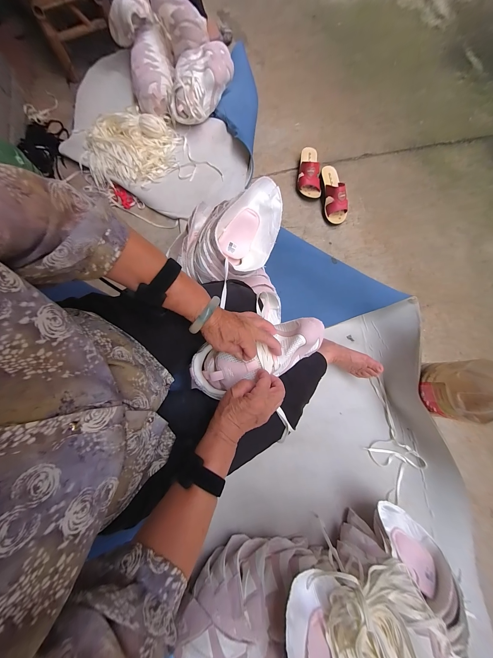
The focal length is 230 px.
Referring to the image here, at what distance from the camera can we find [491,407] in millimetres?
486

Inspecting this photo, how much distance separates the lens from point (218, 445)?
0.301m

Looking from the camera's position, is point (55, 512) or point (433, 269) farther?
point (433, 269)

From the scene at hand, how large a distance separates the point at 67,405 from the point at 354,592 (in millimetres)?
635

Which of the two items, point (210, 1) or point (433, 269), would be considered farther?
point (210, 1)

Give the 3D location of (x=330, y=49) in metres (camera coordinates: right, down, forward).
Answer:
(0.387, -1.297, 1.056)

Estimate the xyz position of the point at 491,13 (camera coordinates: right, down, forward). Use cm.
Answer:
(120.8, -156.0, 113.9)

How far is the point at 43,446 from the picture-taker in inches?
7.01

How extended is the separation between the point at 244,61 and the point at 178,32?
10.60 inches

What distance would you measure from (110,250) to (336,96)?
1.314 metres

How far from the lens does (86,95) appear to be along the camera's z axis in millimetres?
963

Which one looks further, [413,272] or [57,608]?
[413,272]

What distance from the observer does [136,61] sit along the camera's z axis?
2.660 ft

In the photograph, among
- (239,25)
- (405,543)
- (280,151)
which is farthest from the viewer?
(239,25)

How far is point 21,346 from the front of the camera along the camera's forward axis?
0.180 m

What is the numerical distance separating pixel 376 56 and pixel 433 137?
19.56 inches

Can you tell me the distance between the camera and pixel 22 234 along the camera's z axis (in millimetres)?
197

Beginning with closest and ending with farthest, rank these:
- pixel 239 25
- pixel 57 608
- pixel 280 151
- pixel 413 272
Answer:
1. pixel 57 608
2. pixel 413 272
3. pixel 280 151
4. pixel 239 25

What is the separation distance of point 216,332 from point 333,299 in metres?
0.541

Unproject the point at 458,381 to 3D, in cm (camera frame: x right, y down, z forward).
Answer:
(47.8, 11.7, 53.3)

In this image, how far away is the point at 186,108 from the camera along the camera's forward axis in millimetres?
847

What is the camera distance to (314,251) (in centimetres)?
76.6

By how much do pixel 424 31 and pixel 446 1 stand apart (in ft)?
0.842
